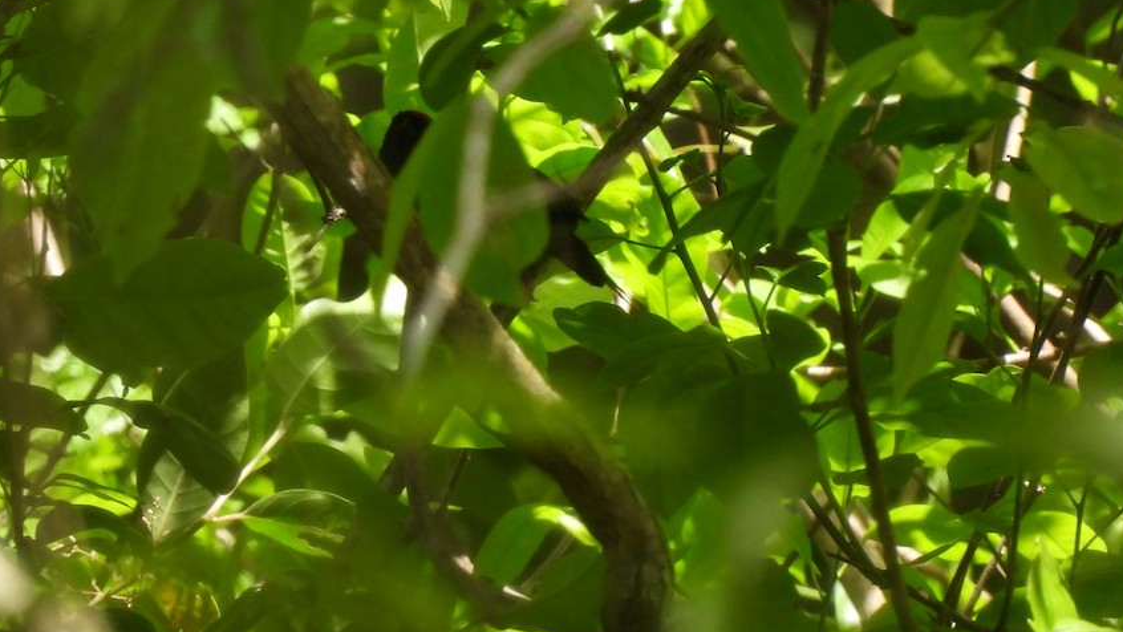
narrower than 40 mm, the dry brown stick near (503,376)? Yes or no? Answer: Yes
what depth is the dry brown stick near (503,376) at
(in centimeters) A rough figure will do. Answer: 107 cm
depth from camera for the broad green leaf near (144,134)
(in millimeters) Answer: 805 mm
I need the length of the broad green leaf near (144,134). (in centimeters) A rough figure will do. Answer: 10 cm
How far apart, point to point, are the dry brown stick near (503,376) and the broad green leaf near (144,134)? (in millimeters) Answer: 317 mm
